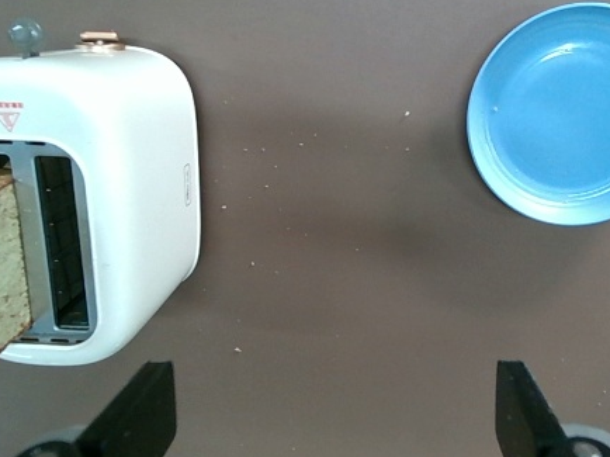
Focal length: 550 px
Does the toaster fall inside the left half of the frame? yes
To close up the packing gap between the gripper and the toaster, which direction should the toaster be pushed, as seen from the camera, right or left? right
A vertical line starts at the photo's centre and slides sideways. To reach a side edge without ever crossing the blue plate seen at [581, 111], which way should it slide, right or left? left
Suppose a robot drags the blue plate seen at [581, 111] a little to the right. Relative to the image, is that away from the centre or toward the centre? away from the centre
